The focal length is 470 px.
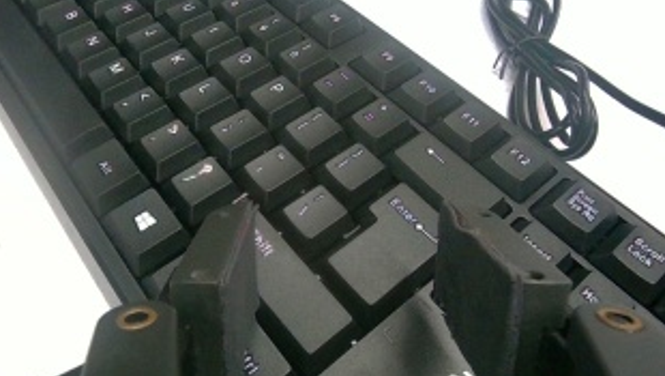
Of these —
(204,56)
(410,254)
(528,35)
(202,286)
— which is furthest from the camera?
(528,35)

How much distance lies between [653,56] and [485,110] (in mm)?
116

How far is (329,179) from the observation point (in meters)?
0.135

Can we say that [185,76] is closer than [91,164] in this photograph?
No

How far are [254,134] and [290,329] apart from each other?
0.062m

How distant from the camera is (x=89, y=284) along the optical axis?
0.131m

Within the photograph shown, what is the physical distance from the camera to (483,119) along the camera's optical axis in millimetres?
151

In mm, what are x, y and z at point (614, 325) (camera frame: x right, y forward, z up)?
(38, 64, -19)

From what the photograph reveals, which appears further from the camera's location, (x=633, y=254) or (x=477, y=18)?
(x=477, y=18)

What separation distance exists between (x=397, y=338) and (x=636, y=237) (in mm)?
71

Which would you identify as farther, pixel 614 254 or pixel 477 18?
pixel 477 18

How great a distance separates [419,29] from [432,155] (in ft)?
0.317

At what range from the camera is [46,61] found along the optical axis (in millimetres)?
160

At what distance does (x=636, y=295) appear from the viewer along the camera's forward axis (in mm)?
122

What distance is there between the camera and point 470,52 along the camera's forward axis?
208mm

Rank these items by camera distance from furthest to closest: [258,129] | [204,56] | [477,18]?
[477,18]
[204,56]
[258,129]

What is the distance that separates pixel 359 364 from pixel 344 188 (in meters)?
0.048

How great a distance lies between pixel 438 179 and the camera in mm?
136

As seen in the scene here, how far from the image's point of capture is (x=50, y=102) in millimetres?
149

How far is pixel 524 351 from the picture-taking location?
0.070 meters

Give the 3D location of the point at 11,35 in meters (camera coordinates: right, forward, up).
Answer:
(-0.119, 0.167, 0.056)

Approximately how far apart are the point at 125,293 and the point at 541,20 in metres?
0.203

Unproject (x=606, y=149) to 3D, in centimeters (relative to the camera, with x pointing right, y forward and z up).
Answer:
(10.1, 17.9, 1.4)
